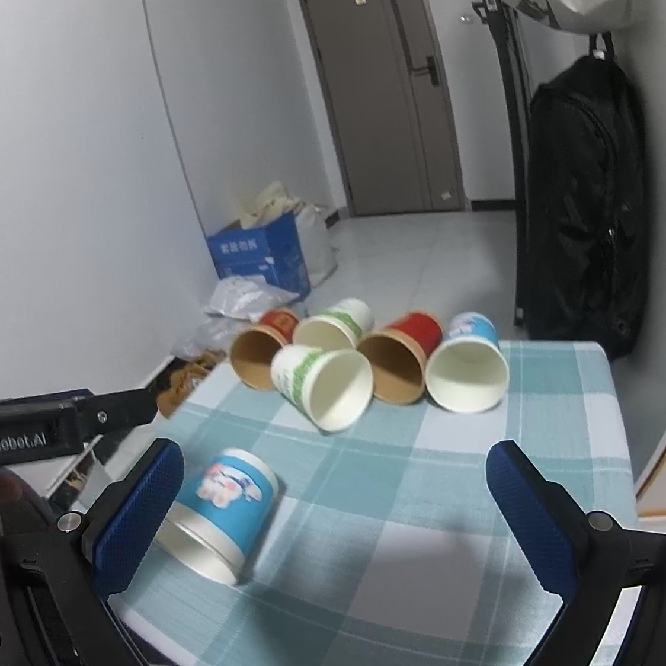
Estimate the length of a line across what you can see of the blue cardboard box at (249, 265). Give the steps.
True span ≈ 34.6 cm
Endpoints: (218, 273), (301, 254)
Apparent span = √((301 − 218)² + (273 − 254)²) = 85 px
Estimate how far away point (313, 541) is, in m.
0.222
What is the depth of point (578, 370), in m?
0.296
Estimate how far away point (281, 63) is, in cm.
176.0
